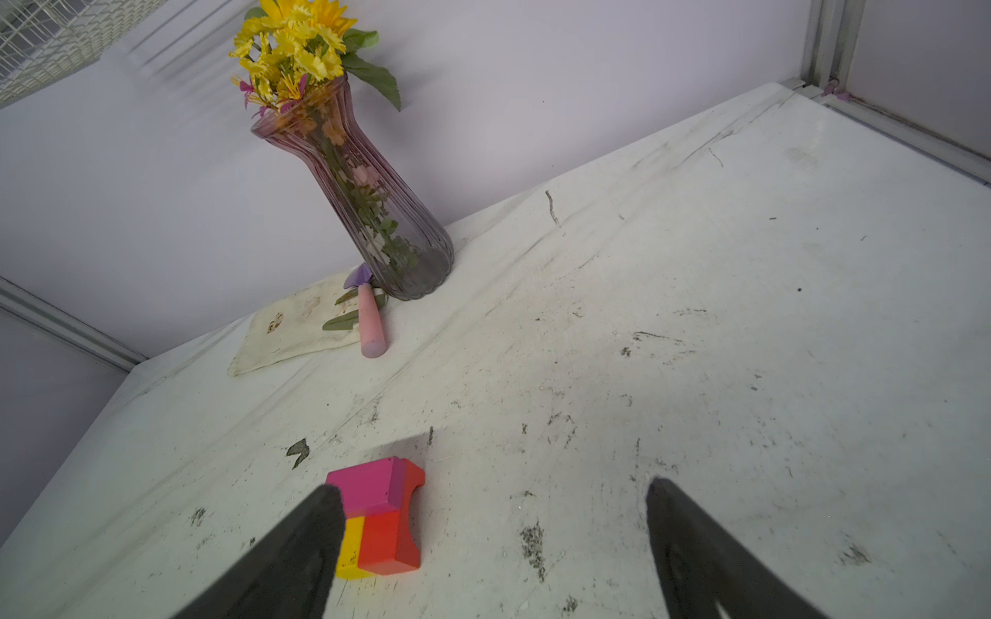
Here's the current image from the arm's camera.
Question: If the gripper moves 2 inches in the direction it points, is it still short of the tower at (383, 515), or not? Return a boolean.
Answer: true

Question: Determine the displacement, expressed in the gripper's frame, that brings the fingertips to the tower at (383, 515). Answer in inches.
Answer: left: 2.8; down: 5.6; forward: 3.5

